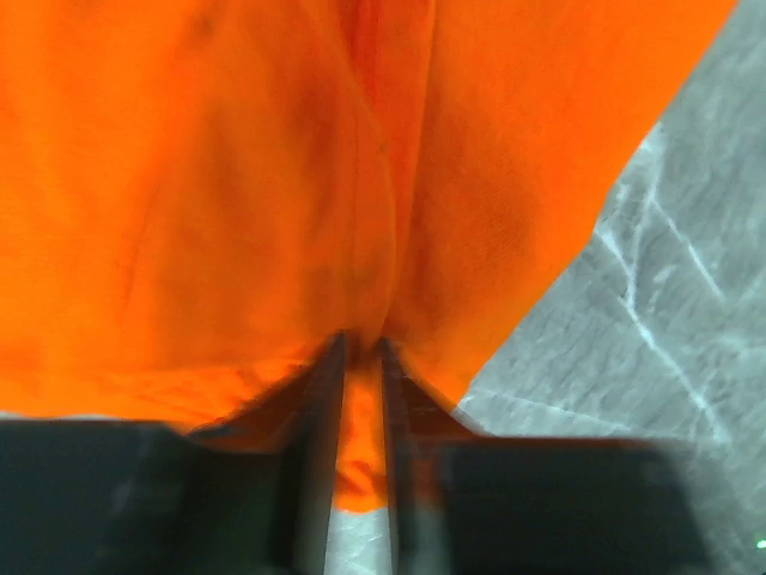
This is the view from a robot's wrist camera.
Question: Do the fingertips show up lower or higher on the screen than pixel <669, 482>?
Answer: higher

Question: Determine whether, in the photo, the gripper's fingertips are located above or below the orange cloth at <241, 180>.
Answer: below

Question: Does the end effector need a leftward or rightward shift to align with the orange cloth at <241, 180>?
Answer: left

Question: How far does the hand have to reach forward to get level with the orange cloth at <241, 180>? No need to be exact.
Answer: around 3 cm

